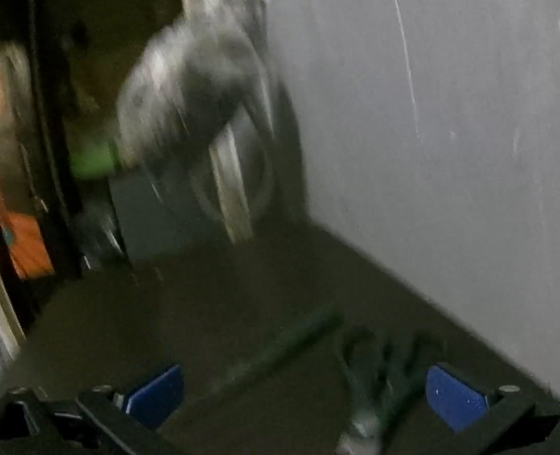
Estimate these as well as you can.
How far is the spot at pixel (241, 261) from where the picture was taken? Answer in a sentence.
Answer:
The camera's distance to the spot at pixel (241, 261) comes out to 21.8 inches.
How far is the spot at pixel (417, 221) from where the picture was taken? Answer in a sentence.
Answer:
The camera's distance to the spot at pixel (417, 221) comes out to 13.8 inches.
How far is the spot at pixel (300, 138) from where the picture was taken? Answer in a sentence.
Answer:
The camera's distance to the spot at pixel (300, 138) comes out to 26.5 inches.
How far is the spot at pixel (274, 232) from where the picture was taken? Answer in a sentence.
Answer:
The camera's distance to the spot at pixel (274, 232) comes out to 26.1 inches.
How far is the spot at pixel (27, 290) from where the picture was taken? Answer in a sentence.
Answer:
The camera's distance to the spot at pixel (27, 290) comes out to 63.8 inches.
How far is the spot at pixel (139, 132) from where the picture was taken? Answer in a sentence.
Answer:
The camera's distance to the spot at pixel (139, 132) comes out to 24.4 inches.
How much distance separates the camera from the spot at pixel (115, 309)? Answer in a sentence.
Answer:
The spot at pixel (115, 309) appears at a camera distance of 18.7 inches.
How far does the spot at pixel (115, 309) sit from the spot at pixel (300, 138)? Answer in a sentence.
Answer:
Measured in 3D, the distance from the spot at pixel (300, 138) to the spot at pixel (115, 309) is 16.6 inches.
